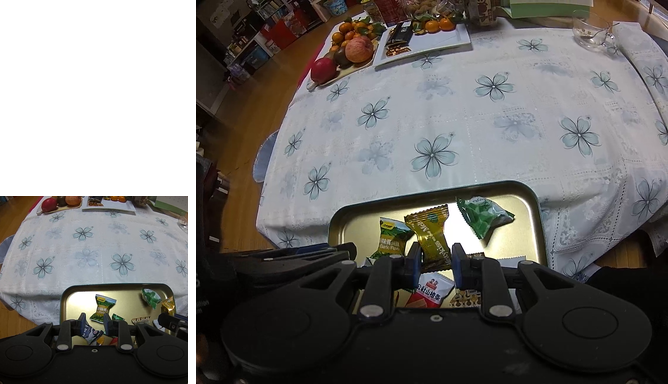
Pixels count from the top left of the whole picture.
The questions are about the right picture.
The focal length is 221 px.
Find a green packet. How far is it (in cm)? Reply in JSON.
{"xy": [482, 219], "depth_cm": 27.3}
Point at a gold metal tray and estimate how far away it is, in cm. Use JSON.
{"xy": [361, 213], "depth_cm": 34.0}
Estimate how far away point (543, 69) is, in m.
0.364
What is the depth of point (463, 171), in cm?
33.2
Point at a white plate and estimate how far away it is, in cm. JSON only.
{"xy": [432, 44], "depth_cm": 46.7}
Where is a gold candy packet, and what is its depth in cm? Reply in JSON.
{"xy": [432, 236], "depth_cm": 14.3}
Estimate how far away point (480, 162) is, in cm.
33.1
